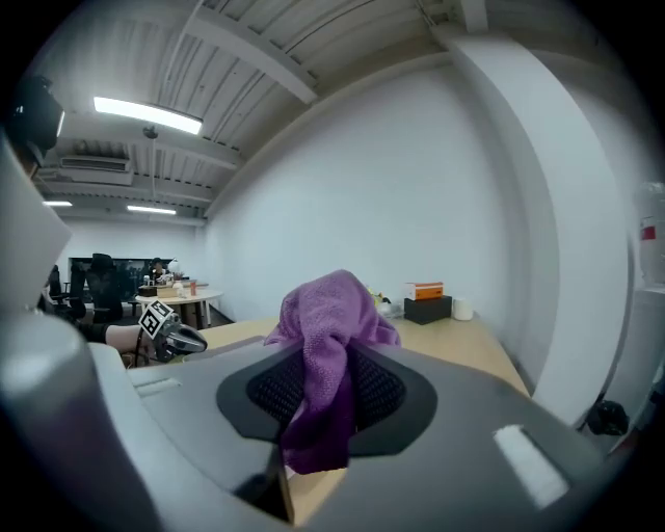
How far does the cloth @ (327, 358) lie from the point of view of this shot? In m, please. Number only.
0.09

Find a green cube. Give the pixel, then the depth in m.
Can't see any green cube.

